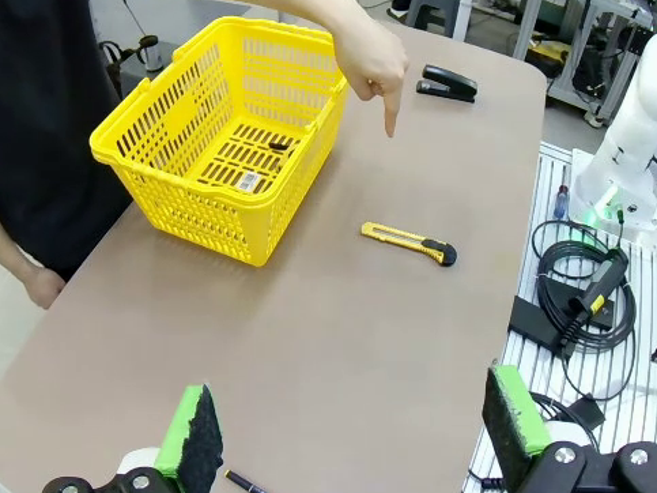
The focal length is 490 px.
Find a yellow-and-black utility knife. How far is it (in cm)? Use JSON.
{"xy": [440, 251], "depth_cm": 69.4}
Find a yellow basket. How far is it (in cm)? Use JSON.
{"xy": [219, 145], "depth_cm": 81.6}
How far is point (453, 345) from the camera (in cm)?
61.7
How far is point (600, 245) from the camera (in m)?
0.893
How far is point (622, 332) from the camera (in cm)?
76.3
